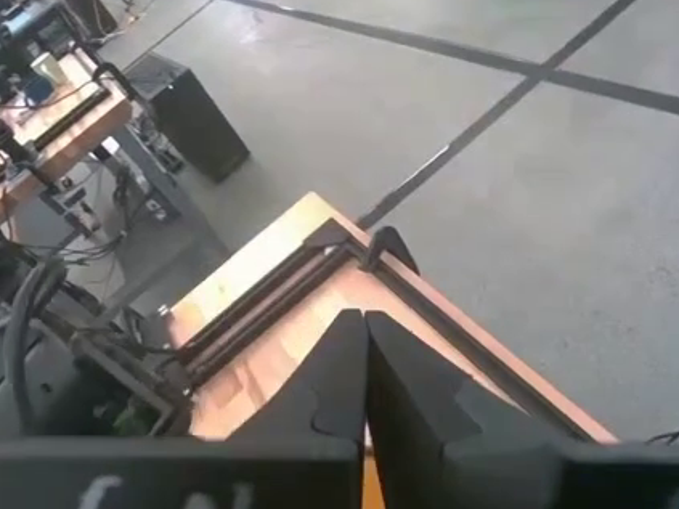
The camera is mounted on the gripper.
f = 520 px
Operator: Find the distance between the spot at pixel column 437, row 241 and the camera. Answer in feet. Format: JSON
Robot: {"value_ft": 6.2}
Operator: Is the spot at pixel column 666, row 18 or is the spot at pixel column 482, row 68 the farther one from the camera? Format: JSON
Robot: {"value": "spot at pixel column 482, row 68"}
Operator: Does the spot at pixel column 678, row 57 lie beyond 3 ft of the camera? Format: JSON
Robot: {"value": true}
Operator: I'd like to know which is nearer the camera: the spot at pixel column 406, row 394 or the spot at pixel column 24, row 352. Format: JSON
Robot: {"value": "spot at pixel column 406, row 394"}
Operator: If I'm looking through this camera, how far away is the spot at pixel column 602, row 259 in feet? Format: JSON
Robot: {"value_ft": 5.1}
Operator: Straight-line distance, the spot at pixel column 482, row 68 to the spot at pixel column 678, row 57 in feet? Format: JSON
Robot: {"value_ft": 2.5}
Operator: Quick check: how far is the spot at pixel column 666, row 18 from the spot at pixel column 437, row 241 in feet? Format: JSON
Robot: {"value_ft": 4.3}
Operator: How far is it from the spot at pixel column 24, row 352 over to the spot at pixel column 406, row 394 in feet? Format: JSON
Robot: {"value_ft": 0.9}
